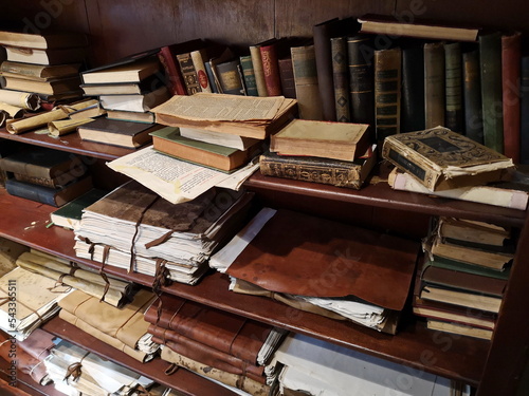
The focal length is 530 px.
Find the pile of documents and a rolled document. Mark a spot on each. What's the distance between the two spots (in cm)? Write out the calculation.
Pile of documents: pixel (322, 267), depth ≈ 102.9 cm
Rolled document: pixel (47, 117), depth ≈ 119.9 cm
Offset in the image plane ≈ 67.7 cm
Depth offset = 119.9 − 102.9 = 17.0 cm
Straight-line distance = √(offset in the image plane² + depth offset²) = √(67.7² + 17.0²) = 69.8 cm
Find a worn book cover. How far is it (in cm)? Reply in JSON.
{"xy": [445, 158], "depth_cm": 79.5}
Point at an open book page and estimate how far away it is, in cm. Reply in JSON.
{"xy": [176, 174], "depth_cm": 95.2}
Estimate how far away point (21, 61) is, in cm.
122.8
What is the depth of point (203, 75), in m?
1.027
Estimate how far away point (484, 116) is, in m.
0.844
